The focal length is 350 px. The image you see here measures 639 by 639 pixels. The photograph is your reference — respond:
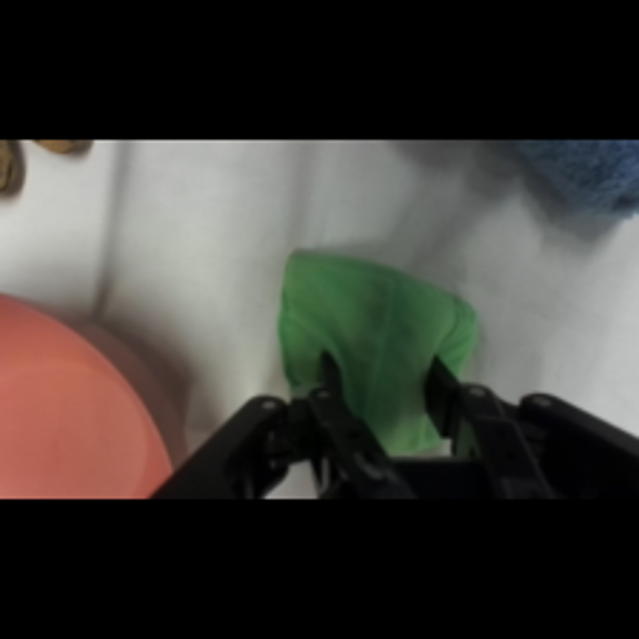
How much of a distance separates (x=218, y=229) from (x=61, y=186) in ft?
0.270

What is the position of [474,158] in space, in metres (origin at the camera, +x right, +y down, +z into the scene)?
(0.079, -0.085, 0.176)

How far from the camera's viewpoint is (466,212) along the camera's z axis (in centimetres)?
17.8

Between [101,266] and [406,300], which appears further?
[101,266]

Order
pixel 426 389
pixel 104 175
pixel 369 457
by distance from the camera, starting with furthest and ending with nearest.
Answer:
pixel 104 175
pixel 426 389
pixel 369 457

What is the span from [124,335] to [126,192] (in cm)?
7.4

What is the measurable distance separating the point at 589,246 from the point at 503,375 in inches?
3.16

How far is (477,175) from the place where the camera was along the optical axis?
17.7cm

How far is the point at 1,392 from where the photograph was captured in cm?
17.9

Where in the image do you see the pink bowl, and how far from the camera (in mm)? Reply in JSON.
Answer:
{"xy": [64, 406], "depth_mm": 181}

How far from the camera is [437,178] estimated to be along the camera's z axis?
17.7 cm

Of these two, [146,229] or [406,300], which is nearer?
[406,300]

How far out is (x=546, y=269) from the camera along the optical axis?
0.181 meters

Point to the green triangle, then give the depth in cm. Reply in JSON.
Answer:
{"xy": [377, 343], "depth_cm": 15.1}

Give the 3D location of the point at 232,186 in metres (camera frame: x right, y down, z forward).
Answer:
(-0.045, -0.070, 0.177)

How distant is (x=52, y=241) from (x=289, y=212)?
0.404 ft

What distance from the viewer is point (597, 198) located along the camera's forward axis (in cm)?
15.1

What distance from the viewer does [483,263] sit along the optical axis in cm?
18.1

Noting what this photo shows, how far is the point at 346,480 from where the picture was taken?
7.7 cm
